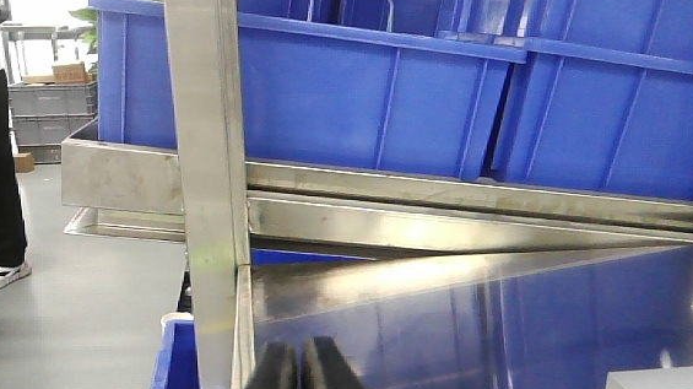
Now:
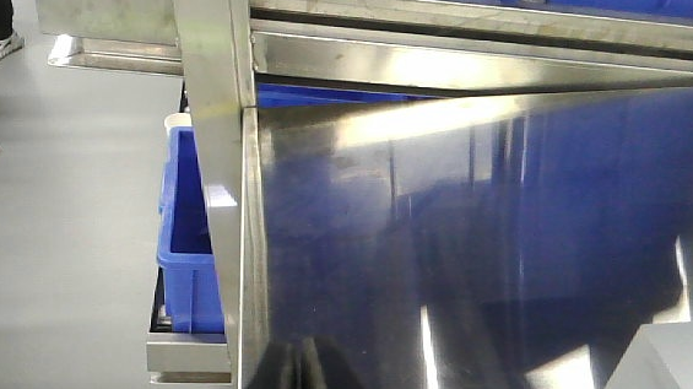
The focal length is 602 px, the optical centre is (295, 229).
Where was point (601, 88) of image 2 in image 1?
[562, 250]
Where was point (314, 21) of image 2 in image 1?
[301, 193]
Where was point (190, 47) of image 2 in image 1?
[193, 209]
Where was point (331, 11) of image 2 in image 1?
[316, 187]
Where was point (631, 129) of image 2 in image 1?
[593, 277]
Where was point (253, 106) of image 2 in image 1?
[247, 264]
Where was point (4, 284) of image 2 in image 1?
out of view
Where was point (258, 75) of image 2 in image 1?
[252, 236]
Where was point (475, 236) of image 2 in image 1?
[459, 356]
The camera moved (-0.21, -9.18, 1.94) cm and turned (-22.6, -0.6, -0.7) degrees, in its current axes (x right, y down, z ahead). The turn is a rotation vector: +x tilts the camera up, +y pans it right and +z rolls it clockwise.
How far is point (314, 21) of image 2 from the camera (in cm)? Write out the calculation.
Match in image 1: (301, 193)
Lens distortion: small
With the camera's turn undone = (301, 193) rotated by (22.6, 0.6, 0.7) degrees = (310, -65)
Disparity in y = -65 - 21 = -86 px
Pixels from centre = -65 - 229 = -294 px
Depth = (focal length × move down - pixels from centre × move ahead) / disparity = (602 × (-9.18) - (-294) × 1.94) / (-86) = (-5526.36 - (-570.36)) / (-86) = -4956 / (-86) = 57.6 cm
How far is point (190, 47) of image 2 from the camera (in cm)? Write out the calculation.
Match in image 1: (193, 209)
Lens distortion: small
With the camera's turn undone = (193, 209) rotated by (22.6, 0.6, 0.7) degrees = (192, -47)
Disparity in y = -47 - 47 = -94 px
Pixels from centre = -47 - 229 = -276 px
Depth = (focal length × move down - pixels from centre × move ahead) / disparity = (602 × (-9.18) - (-276) × 1.94) / (-94) = (-5526.36 - (-535.44)) / (-94) = -4990.92 / (-94) = 53.1 cm
